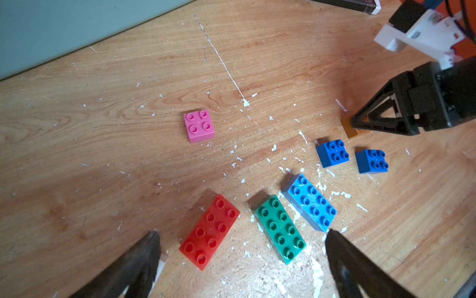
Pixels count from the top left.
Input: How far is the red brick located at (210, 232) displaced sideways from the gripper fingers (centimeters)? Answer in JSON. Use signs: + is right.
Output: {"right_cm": -3.2}
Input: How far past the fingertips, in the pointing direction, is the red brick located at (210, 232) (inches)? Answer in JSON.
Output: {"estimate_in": 2.2}
